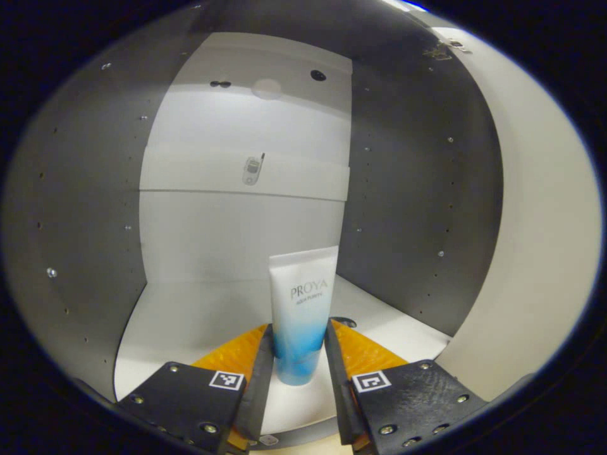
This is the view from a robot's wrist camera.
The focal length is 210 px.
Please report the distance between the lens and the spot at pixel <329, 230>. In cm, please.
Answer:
37.8
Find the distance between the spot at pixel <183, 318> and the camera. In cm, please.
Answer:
19.2
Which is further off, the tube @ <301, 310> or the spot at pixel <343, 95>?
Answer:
spot at pixel <343, 95>
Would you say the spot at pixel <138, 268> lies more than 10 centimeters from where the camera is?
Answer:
Yes.
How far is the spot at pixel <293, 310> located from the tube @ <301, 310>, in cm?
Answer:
0.5
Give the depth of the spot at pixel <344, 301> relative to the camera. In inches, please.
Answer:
11.3
